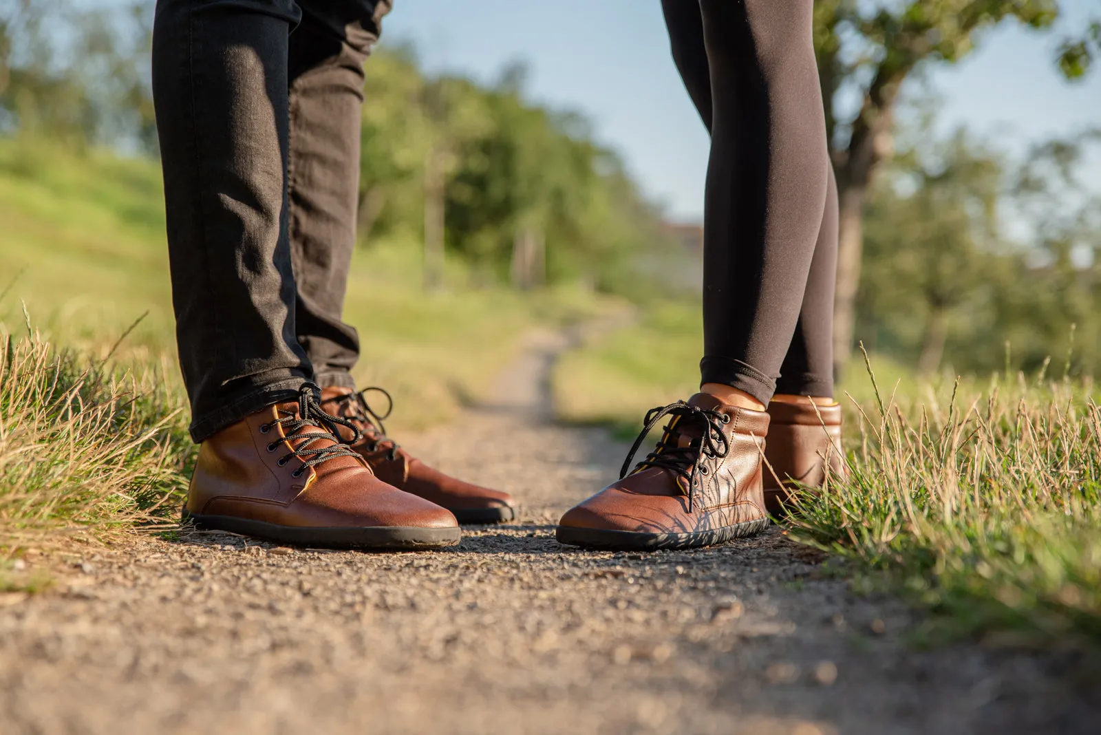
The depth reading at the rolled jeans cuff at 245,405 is 1209 millimetres.
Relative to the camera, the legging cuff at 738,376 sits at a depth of 1196 millimetres.
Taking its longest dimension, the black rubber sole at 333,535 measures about 272 millimetres.
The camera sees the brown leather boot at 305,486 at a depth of 1196 millimetres.
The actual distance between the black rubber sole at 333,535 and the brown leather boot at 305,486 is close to 62 millimetres.
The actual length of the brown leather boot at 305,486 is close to 273 millimetres.
